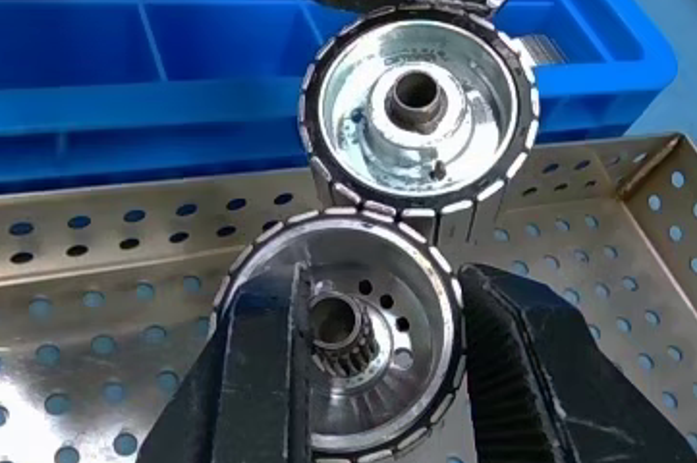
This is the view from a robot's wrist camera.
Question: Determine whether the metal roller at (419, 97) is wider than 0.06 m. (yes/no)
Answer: No

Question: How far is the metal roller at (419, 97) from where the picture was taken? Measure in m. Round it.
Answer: About 0.11 m

